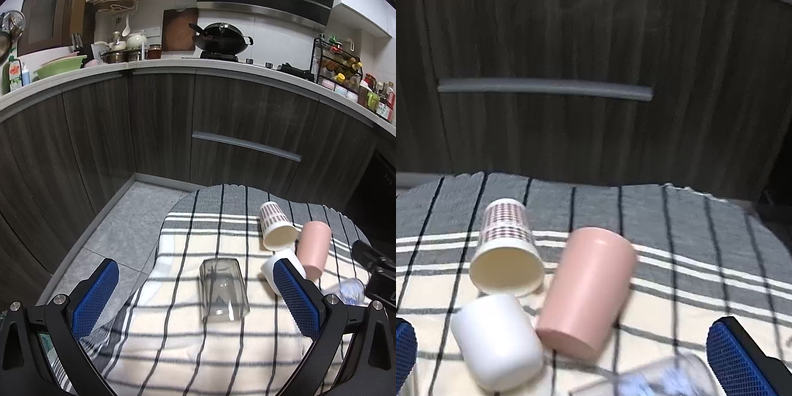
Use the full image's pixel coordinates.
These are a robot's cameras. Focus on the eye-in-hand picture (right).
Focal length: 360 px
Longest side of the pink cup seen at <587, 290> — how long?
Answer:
about 0.121 m
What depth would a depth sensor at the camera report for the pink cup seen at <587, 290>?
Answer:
about 0.300 m
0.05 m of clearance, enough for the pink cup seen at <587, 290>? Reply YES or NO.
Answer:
NO
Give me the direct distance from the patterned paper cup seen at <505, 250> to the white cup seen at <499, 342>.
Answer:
about 0.092 m
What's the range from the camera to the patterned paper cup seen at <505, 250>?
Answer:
about 0.324 m
